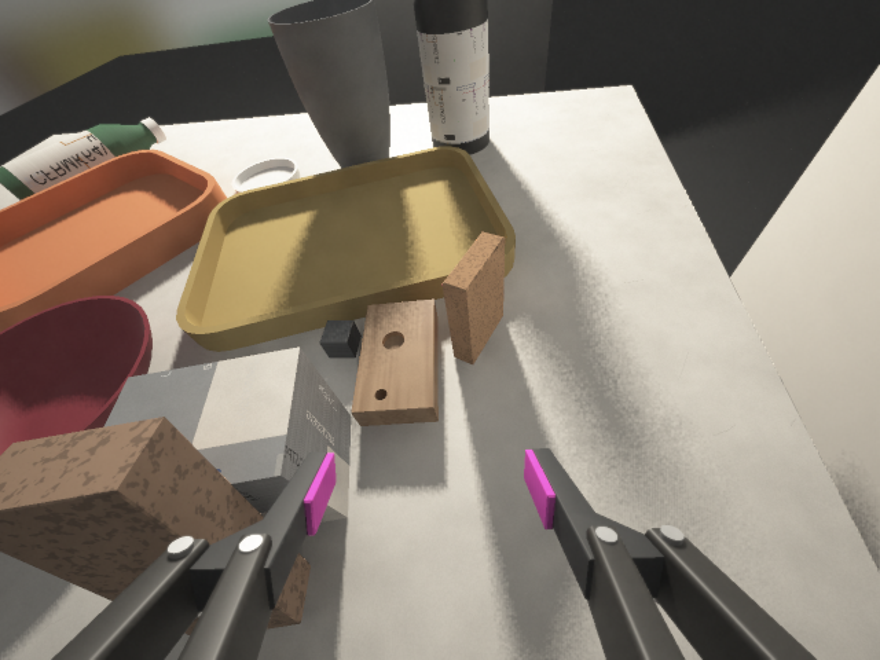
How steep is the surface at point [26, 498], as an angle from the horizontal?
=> About 13 degrees.
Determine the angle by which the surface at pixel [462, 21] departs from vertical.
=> About 0 degrees.
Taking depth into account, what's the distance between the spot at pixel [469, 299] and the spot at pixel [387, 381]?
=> About 2.8 inches.
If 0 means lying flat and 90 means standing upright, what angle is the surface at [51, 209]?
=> About 89 degrees.
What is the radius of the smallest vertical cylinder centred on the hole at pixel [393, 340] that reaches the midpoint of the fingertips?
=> About 4.2 inches.
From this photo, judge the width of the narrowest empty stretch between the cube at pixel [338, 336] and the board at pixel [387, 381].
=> About 0.3 inches.
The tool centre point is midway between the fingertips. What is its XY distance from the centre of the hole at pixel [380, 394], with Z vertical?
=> About 2.9 inches.
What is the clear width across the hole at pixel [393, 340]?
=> About 0.6 inches.
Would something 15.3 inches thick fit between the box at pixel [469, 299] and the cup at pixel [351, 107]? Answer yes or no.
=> No.
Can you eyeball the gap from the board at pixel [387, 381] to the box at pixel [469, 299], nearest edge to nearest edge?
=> About 0.4 inches.
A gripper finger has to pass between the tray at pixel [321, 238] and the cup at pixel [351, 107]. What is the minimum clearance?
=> About 0.5 inches.
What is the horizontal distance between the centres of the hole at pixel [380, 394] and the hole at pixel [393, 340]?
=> About 1.6 inches.
